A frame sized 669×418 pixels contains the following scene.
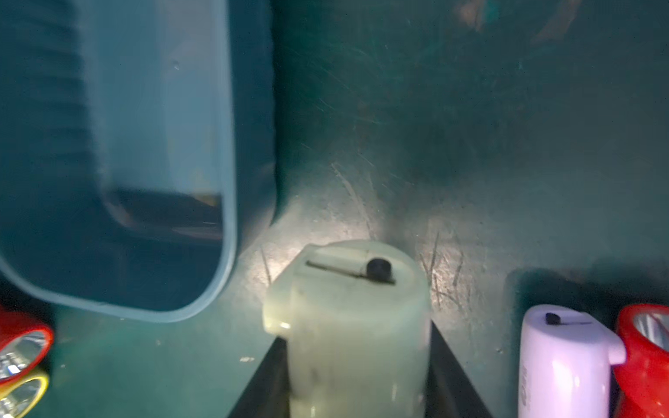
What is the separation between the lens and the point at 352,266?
8.1 cm

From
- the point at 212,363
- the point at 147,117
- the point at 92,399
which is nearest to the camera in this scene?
the point at 147,117

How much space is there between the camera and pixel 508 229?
0.530 feet

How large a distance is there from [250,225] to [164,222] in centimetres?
11.1

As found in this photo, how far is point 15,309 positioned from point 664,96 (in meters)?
0.50

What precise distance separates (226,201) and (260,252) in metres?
0.08

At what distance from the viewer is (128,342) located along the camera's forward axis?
26.2 centimetres

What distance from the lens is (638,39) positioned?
0.410ft

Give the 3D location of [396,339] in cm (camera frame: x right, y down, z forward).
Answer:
(1.4, 2.7, 6.9)

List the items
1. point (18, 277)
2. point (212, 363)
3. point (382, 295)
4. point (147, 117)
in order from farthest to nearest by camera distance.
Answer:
point (212, 363), point (147, 117), point (18, 277), point (382, 295)

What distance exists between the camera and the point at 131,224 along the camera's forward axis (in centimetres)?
22.7

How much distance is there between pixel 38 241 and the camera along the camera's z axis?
0.602 feet

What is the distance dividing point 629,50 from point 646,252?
9.6 cm

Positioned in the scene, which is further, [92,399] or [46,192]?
[92,399]

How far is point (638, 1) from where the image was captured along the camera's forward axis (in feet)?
0.40

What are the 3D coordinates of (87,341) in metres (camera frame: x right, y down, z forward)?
(-0.214, 0.106, 0.276)

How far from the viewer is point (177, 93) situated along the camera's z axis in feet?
0.64

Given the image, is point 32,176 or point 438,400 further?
point 32,176

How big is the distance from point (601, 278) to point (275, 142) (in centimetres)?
19.9

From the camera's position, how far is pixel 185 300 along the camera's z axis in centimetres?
15.0

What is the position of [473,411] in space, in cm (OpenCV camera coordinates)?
(3.0, 4.0, 6.4)

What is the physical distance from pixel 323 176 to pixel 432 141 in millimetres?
68
